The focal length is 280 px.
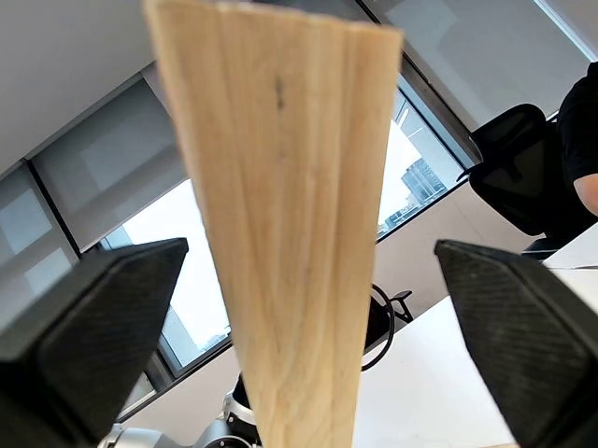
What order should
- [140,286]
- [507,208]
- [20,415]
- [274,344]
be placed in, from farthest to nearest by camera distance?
[507,208] → [274,344] → [140,286] → [20,415]

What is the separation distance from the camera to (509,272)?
0.205ft

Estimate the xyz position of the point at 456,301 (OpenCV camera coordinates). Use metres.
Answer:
(0.046, 0.019, 0.085)

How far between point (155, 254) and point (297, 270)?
0.124 ft

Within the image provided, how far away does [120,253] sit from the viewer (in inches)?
2.63

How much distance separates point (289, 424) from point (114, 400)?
6.2cm

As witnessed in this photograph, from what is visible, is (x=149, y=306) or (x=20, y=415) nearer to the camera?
(x=20, y=415)

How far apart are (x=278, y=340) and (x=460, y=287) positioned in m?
0.056

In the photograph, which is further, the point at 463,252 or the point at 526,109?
the point at 526,109

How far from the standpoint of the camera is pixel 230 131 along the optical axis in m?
0.062

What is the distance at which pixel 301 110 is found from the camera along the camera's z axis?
0.201 feet

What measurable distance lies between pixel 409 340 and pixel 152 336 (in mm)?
722

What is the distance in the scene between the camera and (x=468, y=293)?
7.7 centimetres

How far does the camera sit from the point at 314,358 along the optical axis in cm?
9.3

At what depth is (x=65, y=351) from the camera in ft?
0.164

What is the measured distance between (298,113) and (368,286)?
0.058 m

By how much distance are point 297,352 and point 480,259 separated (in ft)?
0.195

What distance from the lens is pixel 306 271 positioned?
0.267 ft

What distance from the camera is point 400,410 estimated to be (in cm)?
47.1

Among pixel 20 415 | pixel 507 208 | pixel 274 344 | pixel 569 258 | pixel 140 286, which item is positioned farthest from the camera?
pixel 507 208

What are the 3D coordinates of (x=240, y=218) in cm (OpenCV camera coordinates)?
(-1.6, -0.5, 7.2)

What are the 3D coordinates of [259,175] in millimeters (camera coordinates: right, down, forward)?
(-10, -14, 67)

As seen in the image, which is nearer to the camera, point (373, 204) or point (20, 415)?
point (20, 415)
